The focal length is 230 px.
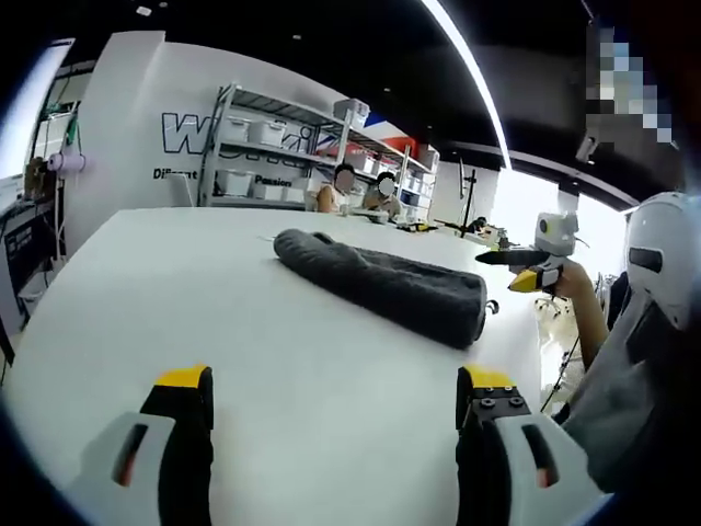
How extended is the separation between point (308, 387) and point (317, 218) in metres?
0.98

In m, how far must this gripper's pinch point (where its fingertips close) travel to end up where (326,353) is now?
0.07

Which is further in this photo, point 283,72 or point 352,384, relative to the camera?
point 283,72

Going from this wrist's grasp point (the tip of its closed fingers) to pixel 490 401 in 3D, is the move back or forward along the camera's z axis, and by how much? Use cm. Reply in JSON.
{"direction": "back", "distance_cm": 5.9}

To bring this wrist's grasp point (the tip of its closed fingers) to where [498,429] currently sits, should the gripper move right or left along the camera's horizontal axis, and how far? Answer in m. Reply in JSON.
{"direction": "right", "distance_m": 0.053}

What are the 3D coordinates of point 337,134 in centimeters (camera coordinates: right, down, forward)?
(-9.6, -191.6, 302.4)

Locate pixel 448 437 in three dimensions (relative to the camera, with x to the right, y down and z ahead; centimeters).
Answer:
(7.1, 11.8, 11.3)

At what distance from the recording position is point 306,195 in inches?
97.66

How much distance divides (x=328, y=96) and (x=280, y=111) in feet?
3.35

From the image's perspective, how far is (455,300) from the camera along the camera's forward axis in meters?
0.23

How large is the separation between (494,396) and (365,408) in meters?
0.10

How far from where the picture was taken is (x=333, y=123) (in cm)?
255.3

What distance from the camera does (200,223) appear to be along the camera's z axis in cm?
58.7

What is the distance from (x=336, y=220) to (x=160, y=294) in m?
0.99

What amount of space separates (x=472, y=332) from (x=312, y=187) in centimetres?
262.4

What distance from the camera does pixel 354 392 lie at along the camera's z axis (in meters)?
0.15

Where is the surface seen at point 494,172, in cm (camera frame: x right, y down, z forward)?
(405.6, -248.8, 493.4)

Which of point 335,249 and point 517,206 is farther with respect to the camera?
point 517,206

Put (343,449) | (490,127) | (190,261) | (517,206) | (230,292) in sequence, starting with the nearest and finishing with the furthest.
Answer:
(343,449), (230,292), (190,261), (490,127), (517,206)

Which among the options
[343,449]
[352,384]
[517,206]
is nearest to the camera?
[343,449]

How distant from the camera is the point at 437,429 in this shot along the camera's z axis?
12.2cm

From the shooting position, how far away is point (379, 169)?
3.28 m

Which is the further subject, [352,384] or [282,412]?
[352,384]

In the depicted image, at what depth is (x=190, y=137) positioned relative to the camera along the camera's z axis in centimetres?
177.5

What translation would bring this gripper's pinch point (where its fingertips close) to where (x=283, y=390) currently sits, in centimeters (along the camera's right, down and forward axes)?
(-4.0, 3.7, 1.6)

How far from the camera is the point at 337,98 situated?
113.54 inches

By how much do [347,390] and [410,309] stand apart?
0.13 m
